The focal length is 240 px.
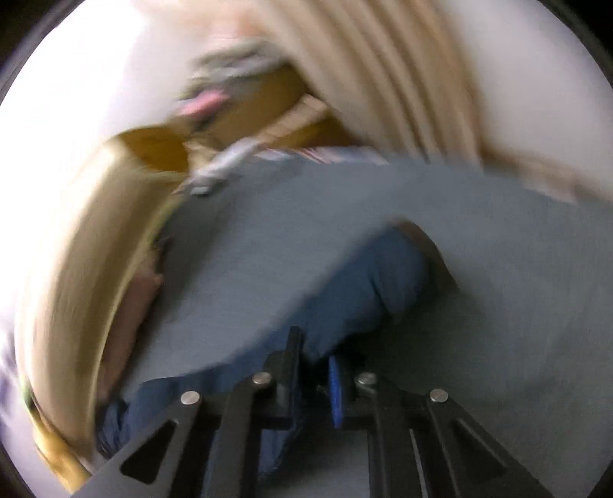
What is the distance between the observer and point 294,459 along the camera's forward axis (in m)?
0.134

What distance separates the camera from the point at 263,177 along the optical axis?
465mm

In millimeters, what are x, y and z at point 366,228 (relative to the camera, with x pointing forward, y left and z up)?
(223, -56, 40)

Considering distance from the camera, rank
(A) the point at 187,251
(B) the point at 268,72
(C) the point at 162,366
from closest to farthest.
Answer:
(C) the point at 162,366
(A) the point at 187,251
(B) the point at 268,72

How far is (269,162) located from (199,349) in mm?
423

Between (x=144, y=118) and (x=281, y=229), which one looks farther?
(x=144, y=118)

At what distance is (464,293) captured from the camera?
13.9 cm

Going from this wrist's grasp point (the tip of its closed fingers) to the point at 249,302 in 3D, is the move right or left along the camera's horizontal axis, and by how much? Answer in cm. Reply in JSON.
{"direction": "left", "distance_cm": 7.0}

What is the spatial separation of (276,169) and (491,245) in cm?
41.7

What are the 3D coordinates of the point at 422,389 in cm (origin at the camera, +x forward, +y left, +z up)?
(12.3, -7.1, -7.6)

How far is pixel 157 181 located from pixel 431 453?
471 mm

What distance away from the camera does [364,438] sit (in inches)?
4.86

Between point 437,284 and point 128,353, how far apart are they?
0.622 m

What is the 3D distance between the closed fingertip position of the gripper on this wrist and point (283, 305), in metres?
0.105

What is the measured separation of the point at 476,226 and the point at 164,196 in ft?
1.515

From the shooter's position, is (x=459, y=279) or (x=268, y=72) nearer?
(x=459, y=279)

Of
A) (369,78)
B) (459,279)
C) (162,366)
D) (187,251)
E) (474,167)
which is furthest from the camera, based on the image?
(369,78)

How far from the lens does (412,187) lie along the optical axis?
0.218m

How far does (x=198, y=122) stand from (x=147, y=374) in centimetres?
106.4

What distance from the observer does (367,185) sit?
0.851 feet

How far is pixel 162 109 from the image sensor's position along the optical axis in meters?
1.036

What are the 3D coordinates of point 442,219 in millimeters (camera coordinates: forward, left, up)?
(179, -116, 43)

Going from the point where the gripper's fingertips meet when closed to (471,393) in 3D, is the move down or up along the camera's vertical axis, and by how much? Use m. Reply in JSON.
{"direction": "down", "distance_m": 0.039}

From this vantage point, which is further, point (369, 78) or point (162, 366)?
point (369, 78)

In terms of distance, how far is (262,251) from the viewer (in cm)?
30.5

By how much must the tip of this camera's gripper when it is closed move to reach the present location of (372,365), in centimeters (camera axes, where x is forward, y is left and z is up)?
(2.1, -4.2, -3.1)

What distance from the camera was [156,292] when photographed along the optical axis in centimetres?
47.2
